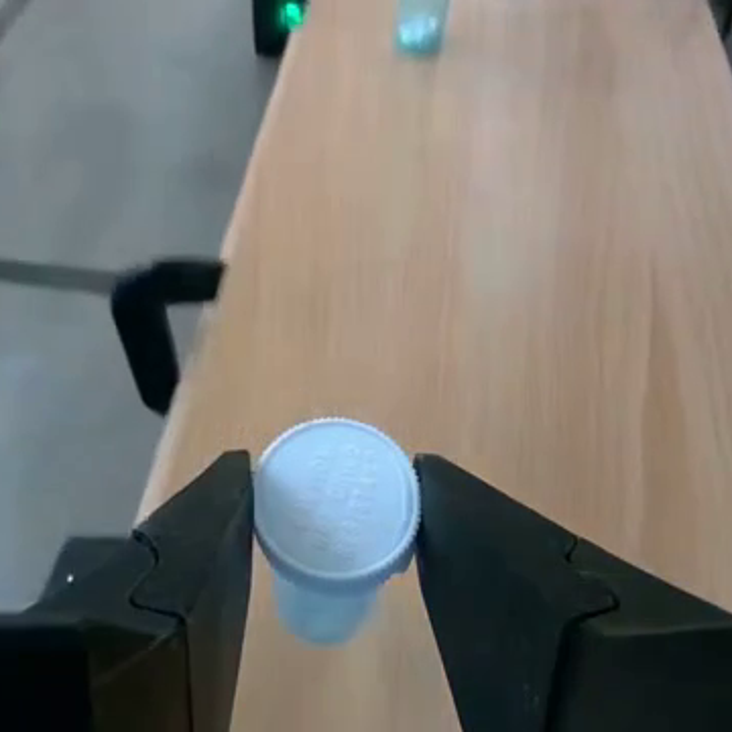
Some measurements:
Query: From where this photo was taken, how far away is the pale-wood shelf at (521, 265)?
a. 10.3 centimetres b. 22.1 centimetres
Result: b
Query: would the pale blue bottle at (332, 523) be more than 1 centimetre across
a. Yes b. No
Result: a
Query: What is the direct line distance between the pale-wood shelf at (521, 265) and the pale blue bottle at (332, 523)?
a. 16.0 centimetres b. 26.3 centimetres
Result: a
